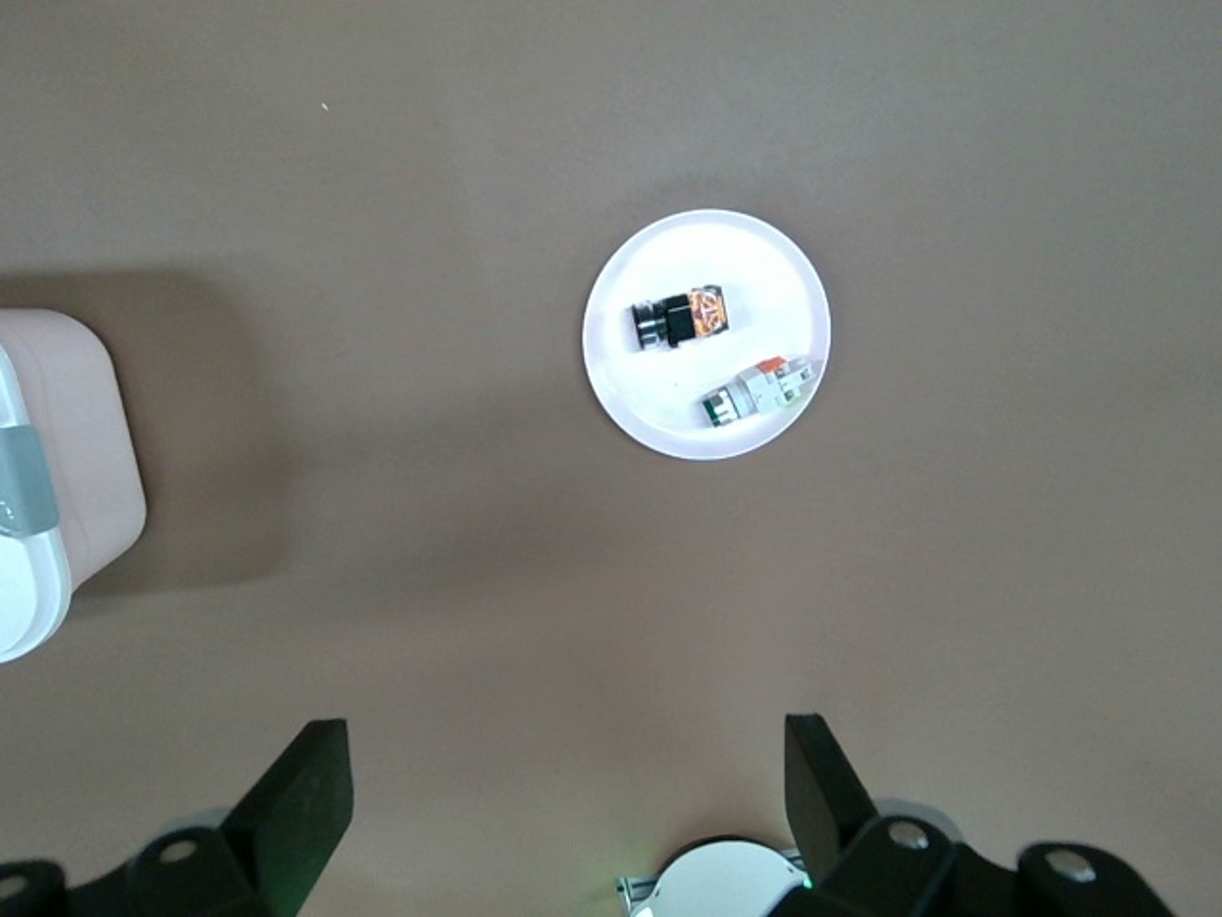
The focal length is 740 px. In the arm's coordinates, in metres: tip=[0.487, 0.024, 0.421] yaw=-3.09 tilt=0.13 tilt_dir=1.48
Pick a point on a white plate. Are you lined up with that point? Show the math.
White plate: at (652, 390)
Where the gripper would land: (605, 411)
Offset right in the picture ≈ 0.036 m
Offset up in the picture ≈ 0.013 m
Picture right, in the arm's axes = (cos(yaw), sin(yaw)) = (cos(-3.09), sin(-3.09)) = (-0.999, -0.052)
Picture up, in the arm's axes = (-sin(yaw), cos(yaw)) = (0.052, -0.999)
Move = offset right × picture right + offset up × picture up = 0.036 × (-0.999, -0.052) + 0.013 × (0.052, -0.999) = (-0.035, -0.015) m
Target = tip + move = (0.487, 0.024) + (-0.035, -0.015) = (0.452, 0.009) m
Distance to move = √((-0.035)² + (-0.015)²) = 0.038 m
Lined up (within 0.02 m)? 0.038 ≥ 0.02, so no
